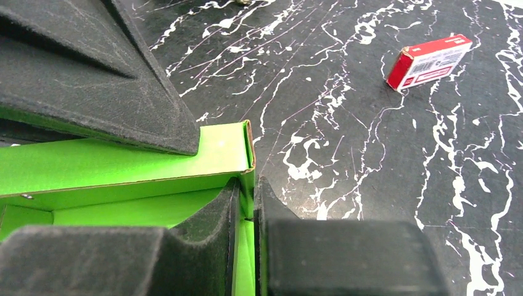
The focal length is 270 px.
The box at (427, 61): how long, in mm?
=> Based on the photo, the length of the box at (427, 61) is estimated at 77mm.
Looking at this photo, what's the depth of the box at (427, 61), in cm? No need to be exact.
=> In this image, the depth of the box at (427, 61) is roughly 24cm.
